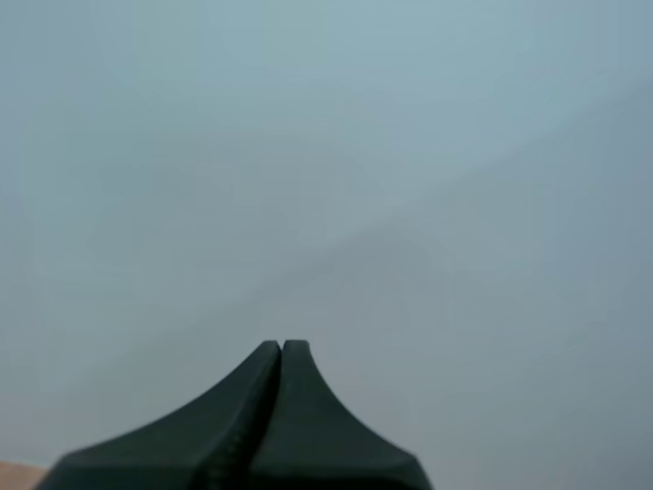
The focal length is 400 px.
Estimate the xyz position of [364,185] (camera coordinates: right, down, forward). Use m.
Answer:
(0.021, -0.037, 0.230)

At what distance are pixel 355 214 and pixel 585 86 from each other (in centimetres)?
13.3

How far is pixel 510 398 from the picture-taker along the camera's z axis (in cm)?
28.7

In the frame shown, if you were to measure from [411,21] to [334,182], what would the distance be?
90 mm

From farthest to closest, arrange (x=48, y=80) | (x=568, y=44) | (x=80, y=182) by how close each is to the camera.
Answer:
(x=80, y=182) > (x=48, y=80) > (x=568, y=44)

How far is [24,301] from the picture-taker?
0.307 metres

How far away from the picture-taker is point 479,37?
18.9 cm

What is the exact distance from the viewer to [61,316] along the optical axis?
309 millimetres

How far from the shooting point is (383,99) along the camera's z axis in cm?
20.7

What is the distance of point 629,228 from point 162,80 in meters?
0.273

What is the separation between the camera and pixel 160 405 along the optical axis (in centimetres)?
34.3

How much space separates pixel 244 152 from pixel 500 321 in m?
0.194

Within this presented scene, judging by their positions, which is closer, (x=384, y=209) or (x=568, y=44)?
(x=568, y=44)

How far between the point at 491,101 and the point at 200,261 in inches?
7.93

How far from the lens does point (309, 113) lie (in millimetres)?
215

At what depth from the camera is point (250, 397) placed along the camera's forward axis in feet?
0.253

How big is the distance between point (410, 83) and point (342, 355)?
0.615 ft

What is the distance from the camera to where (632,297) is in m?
0.239

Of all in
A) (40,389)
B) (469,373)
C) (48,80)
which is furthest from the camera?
(40,389)

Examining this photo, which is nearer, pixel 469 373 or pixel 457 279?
pixel 457 279

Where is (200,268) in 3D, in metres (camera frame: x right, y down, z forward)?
(-0.088, 0.014, 0.271)

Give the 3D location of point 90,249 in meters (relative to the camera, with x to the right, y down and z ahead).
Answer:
(-0.167, 0.000, 0.275)

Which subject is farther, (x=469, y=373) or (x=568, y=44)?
(x=469, y=373)
